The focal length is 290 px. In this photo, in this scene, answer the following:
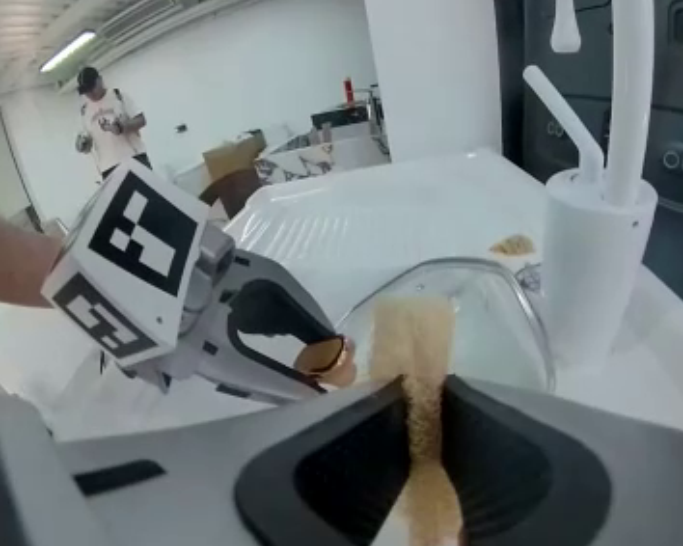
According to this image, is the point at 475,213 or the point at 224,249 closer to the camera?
the point at 224,249

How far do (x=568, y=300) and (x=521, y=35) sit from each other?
644 mm

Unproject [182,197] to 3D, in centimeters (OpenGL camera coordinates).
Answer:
(-9.9, 4.3, -17.4)

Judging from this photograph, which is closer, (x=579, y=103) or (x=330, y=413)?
(x=330, y=413)

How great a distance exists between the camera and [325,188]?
0.568m

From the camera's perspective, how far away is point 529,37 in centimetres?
36.1

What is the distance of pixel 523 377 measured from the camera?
6.45 inches

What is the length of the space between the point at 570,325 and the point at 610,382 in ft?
0.162

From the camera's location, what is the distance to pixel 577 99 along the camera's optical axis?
0.978 ft

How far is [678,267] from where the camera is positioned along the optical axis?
0.686ft

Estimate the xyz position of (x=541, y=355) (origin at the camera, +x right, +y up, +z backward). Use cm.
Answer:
(12.0, -5.7, -15.1)

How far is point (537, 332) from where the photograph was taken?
0.519ft

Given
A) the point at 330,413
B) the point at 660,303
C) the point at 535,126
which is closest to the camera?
the point at 330,413

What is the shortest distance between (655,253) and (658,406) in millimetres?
302

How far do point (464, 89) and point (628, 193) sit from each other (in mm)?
516

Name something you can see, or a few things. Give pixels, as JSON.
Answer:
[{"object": "tan sponge", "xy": [419, 330]}]

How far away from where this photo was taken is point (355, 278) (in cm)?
41.3

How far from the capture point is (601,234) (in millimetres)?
90
